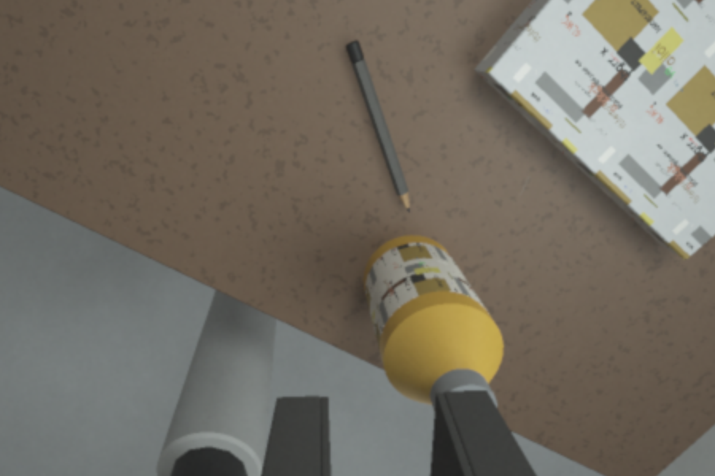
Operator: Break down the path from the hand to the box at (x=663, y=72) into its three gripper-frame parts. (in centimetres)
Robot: 19.4 cm right; 5.3 cm up; 24.2 cm forward
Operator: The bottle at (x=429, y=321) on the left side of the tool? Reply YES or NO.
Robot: NO
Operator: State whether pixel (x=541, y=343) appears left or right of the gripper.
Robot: Right
